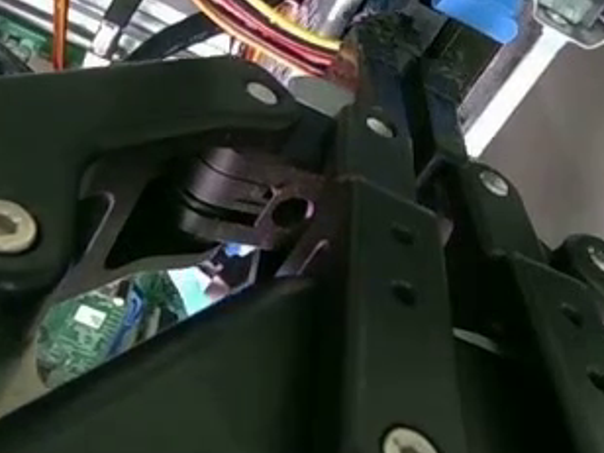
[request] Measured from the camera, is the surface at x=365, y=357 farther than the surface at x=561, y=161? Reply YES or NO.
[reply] NO
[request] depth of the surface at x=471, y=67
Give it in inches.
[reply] 6.2
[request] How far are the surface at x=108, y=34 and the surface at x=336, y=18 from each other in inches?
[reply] 4.8
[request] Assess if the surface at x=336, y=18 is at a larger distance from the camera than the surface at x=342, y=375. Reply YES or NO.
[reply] YES
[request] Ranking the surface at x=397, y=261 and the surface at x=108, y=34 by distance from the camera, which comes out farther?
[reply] surface at x=108, y=34
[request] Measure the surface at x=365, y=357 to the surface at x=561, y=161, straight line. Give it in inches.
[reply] 7.4
